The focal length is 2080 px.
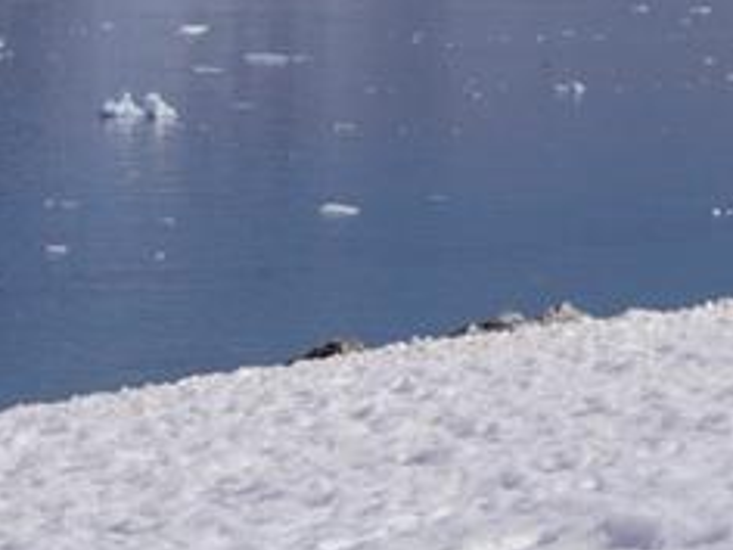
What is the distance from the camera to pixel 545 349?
20766 mm

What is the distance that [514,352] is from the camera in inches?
815

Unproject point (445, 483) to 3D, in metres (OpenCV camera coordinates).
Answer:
(0.51, 1.35, 13.44)

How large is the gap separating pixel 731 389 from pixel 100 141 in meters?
47.1

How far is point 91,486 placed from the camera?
49.1ft

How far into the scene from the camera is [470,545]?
11.5 metres

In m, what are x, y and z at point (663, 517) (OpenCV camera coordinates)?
(1.62, 1.32, 11.28)

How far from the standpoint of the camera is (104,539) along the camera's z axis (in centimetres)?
1298

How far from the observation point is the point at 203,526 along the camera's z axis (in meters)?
13.0

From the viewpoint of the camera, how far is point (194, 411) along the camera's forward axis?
18.4 m

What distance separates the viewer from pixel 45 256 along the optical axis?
1705 inches

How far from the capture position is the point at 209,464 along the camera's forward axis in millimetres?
15375

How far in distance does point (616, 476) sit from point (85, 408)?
7917 millimetres

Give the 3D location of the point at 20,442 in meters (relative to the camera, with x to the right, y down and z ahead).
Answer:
(-2.88, 1.40, 17.40)
